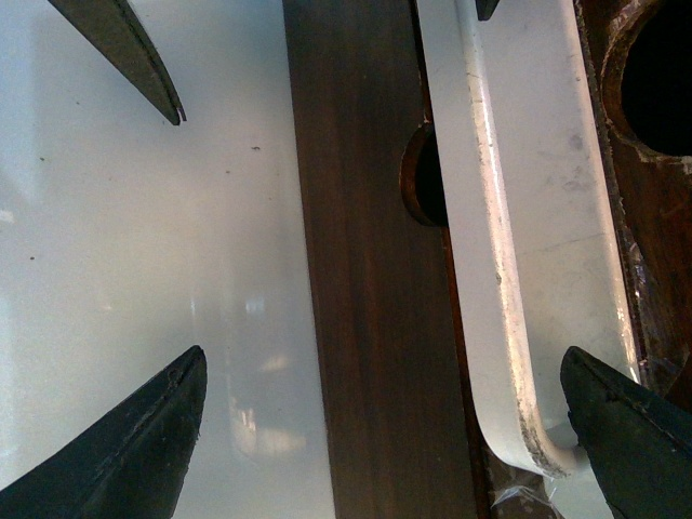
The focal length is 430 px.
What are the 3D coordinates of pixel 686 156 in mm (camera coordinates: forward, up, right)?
(96, 24, 76)

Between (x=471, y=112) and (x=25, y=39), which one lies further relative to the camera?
(x=25, y=39)

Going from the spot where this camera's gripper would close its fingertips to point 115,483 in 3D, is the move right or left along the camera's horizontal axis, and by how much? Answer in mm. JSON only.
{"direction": "left", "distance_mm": 44}

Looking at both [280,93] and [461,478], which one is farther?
[280,93]

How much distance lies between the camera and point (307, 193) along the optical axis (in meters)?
0.256

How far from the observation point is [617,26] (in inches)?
4.13

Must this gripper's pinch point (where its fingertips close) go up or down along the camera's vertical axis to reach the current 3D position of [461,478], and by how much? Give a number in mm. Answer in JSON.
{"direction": "down", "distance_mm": 52}

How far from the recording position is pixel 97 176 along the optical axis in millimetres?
213

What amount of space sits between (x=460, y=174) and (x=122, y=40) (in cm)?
7.8

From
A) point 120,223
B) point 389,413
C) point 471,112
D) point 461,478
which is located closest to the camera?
point 471,112

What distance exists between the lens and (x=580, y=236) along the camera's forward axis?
4.17 inches

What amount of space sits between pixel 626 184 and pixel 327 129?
0.516 ft

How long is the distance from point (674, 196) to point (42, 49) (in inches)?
10.56

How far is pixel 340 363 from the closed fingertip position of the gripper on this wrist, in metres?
0.130

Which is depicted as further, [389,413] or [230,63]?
[230,63]

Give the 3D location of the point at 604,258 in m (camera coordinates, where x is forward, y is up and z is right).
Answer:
(0.102, 0.001, 0.062)

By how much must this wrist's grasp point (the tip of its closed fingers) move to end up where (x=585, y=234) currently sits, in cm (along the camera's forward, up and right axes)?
(0.5, 3.0, 5.1)

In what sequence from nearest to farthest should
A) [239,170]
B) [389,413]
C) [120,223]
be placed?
1. [389,413]
2. [120,223]
3. [239,170]

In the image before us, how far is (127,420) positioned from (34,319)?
15.3cm

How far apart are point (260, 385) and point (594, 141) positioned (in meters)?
0.194

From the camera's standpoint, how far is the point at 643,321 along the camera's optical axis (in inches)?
3.92

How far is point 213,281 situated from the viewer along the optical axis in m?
0.232

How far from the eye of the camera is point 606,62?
105mm

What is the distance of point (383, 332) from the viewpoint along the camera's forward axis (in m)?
0.187

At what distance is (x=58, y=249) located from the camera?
19.9cm

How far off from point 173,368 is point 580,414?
8.8cm

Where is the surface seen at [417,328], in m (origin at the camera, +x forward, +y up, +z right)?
(0.165, -0.024, 0.027)
